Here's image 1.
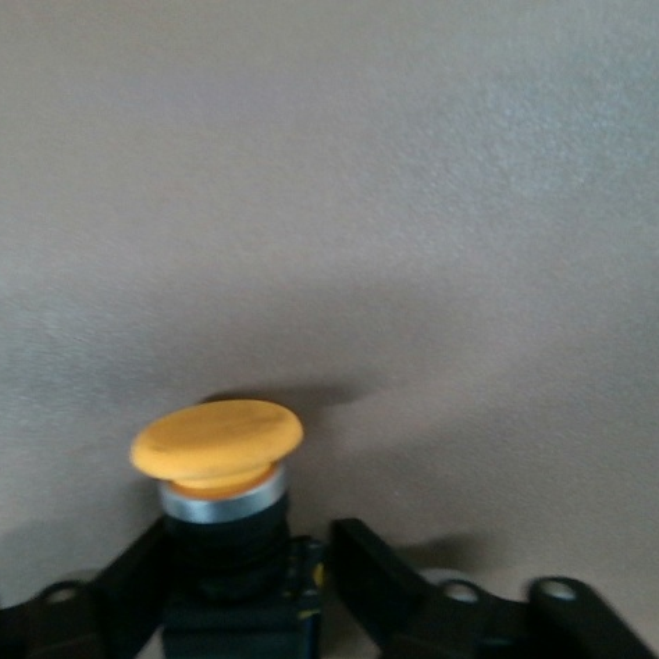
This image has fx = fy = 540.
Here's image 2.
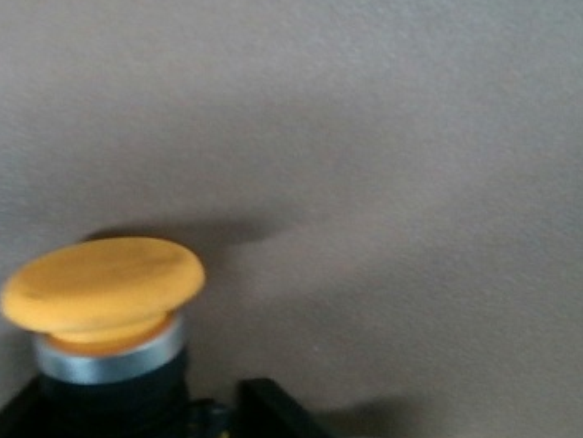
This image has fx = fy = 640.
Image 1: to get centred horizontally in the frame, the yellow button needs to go right.
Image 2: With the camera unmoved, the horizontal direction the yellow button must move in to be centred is right.
